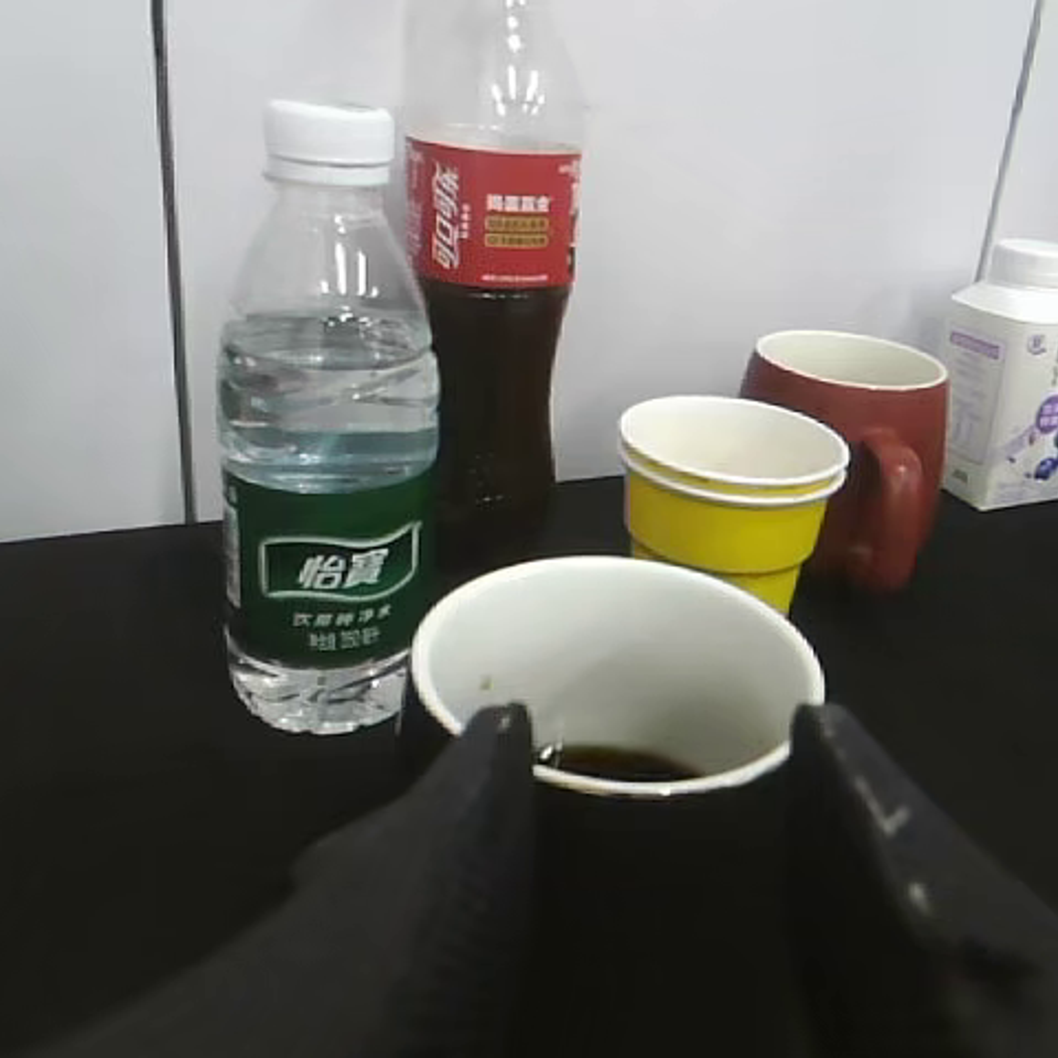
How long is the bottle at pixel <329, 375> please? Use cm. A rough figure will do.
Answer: 17 cm
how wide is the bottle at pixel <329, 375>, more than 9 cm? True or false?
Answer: false
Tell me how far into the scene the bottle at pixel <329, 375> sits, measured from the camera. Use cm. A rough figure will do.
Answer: 28 cm
